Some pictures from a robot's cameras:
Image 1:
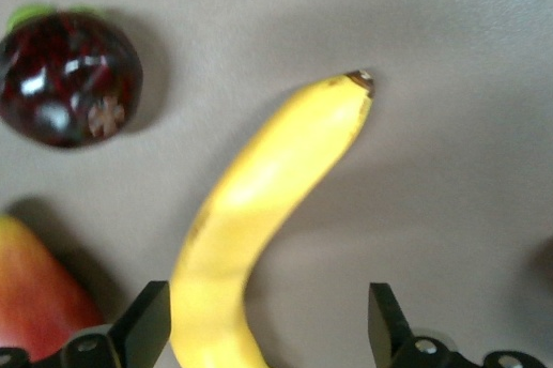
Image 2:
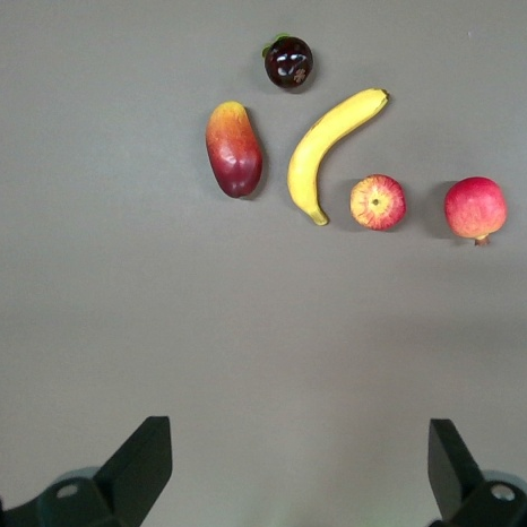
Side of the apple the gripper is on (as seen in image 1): right
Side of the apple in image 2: right.
